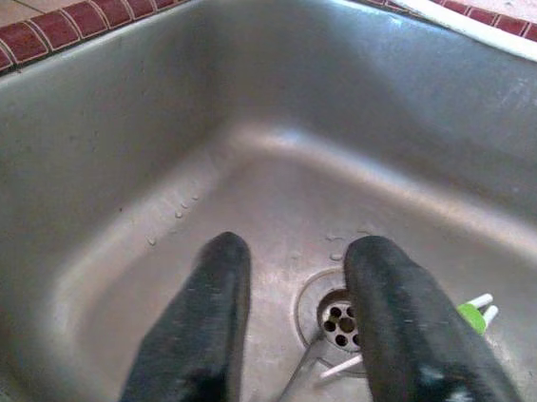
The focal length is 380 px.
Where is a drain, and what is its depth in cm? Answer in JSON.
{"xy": [324, 308], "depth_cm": 28.5}
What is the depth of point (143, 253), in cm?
29.2
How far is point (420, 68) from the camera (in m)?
0.281
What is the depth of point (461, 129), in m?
0.293
